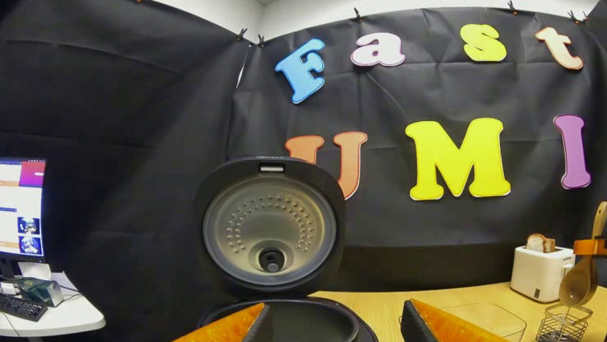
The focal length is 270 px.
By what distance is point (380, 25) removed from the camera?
2.965 feet

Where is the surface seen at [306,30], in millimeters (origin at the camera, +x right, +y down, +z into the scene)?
(-10, -762, 1084)

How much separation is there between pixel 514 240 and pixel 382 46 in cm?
91.0

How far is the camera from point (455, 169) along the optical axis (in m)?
0.68

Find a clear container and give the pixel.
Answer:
[489,319]

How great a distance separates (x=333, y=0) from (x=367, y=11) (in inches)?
14.29

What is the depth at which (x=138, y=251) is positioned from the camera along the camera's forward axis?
2.478 ft

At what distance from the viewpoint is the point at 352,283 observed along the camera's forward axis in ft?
2.54

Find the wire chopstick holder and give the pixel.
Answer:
[562, 327]

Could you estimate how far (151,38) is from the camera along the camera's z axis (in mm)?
763

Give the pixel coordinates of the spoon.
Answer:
[582,283]

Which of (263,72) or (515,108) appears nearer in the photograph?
(515,108)

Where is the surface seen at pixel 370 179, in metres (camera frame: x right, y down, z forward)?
(0.214, 0.029, 0.818)

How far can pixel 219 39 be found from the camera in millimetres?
1051

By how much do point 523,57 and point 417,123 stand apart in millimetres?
522

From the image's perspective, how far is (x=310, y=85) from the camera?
1010 millimetres

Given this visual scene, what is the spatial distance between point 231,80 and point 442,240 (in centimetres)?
114.9

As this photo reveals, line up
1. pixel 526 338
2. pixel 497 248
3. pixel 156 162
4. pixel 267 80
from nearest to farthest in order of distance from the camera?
pixel 526 338 < pixel 497 248 < pixel 156 162 < pixel 267 80

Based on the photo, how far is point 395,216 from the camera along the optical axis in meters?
0.75

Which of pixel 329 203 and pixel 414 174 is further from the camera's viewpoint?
pixel 414 174

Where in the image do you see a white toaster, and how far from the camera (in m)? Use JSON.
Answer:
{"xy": [539, 272], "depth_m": 0.406}
